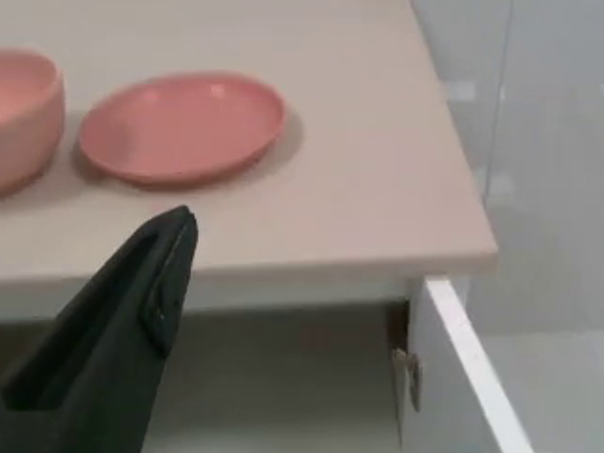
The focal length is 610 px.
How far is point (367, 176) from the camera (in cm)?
46.6
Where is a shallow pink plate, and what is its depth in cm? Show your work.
Location: (189, 126)
Edge pixels: (81, 129), (281, 129)
Size in the image = 281 - 81 = 200 px
True size ≈ 16.3 cm
Depth = focal length · true size / size in the image = 610 · 16.3 / 200 = 49.7 cm
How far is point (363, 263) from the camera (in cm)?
39.6
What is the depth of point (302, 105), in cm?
55.0
